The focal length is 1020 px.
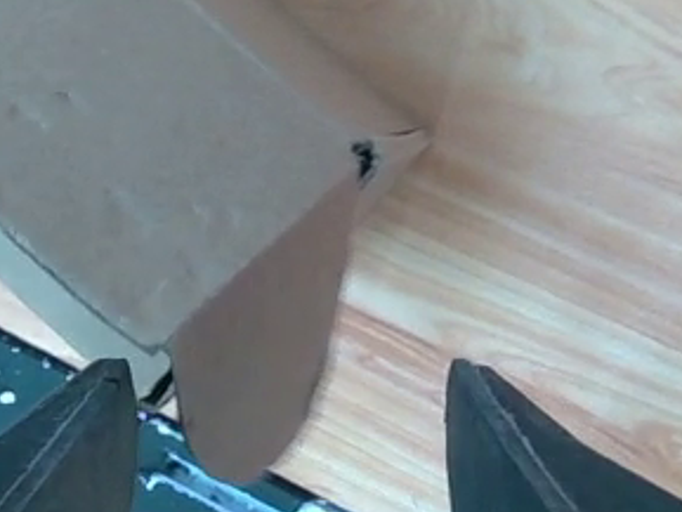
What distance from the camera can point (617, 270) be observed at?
34.0cm

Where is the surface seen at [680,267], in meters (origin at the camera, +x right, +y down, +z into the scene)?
(0.111, 0.004, 0.338)

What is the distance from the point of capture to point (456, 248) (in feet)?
1.139

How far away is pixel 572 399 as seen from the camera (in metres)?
0.349

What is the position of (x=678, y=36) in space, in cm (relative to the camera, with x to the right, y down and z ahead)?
(10.7, -7.0, 32.7)

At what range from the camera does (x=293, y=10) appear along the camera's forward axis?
0.343 metres

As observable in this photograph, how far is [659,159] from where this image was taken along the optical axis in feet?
1.095

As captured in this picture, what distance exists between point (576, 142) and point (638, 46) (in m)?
0.036

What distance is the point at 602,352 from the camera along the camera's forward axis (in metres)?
0.345

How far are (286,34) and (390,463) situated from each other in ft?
0.504

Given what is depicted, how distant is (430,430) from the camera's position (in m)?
0.358

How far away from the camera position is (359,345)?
0.357 metres

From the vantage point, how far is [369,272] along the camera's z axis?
352mm

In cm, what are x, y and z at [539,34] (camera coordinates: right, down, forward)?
(6.4, -7.2, 33.3)
